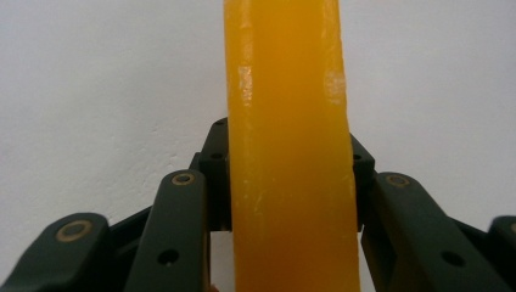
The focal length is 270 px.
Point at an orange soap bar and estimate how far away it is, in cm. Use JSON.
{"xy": [292, 185], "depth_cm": 7.3}
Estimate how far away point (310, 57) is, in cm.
7.7
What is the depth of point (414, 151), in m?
0.132
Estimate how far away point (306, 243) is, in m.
0.072
